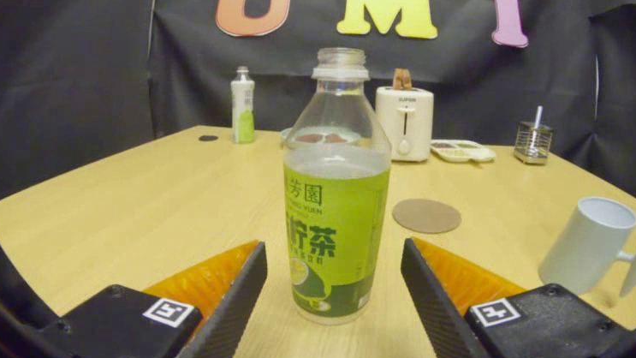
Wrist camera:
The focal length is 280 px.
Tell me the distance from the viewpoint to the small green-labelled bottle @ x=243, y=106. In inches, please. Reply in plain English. From the lens, the small green-labelled bottle @ x=243, y=106 is about 25.0 inches away.
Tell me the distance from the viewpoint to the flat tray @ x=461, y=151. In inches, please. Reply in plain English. From the lens, the flat tray @ x=461, y=151 is about 22.4 inches away.
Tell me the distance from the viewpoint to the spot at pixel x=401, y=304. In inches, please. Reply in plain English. From the lens, the spot at pixel x=401, y=304 is about 7.9 inches away.
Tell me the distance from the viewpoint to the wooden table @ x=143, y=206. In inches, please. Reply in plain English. From the lens, the wooden table @ x=143, y=206 is about 12.7 inches away.
